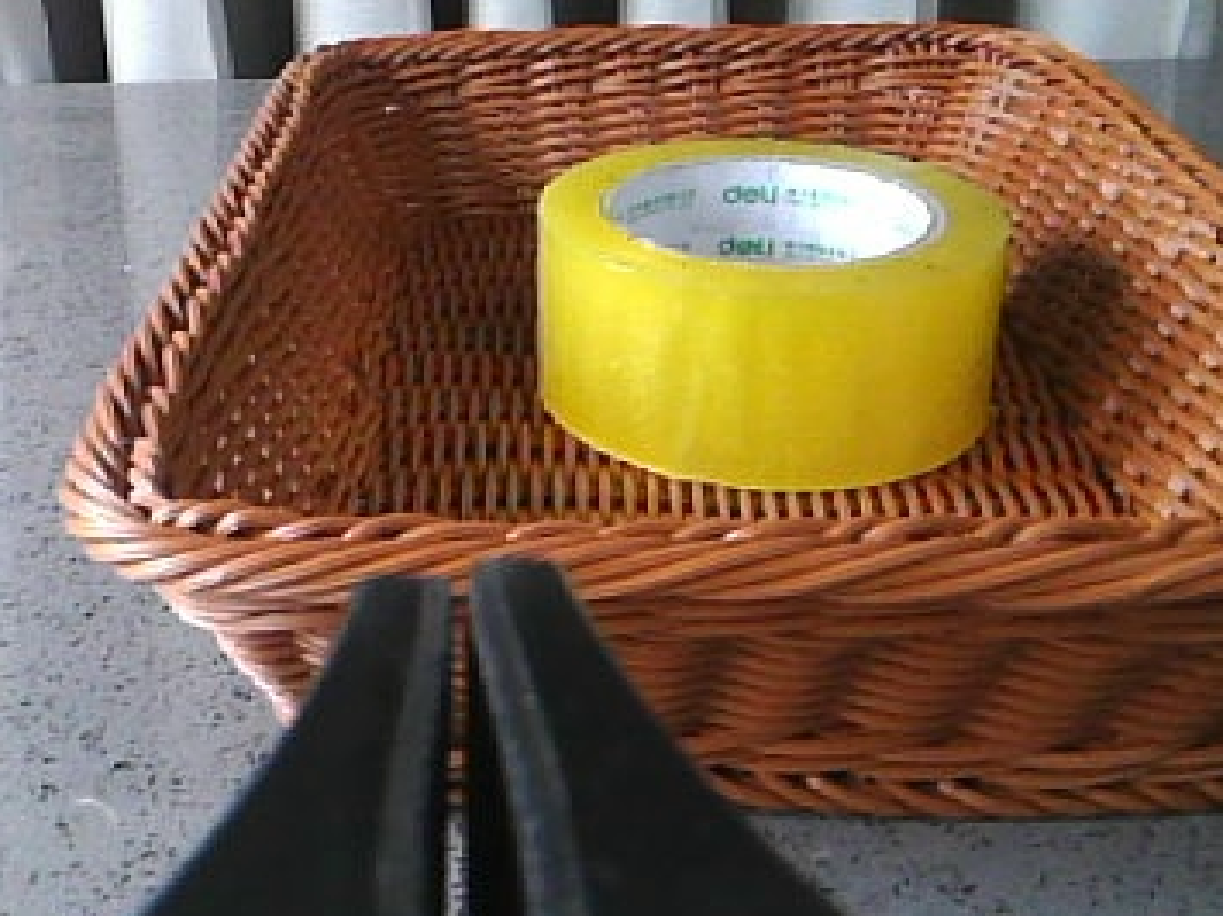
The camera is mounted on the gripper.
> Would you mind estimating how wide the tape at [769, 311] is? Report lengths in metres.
around 0.105 metres
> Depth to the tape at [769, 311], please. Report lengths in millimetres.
around 359 millimetres
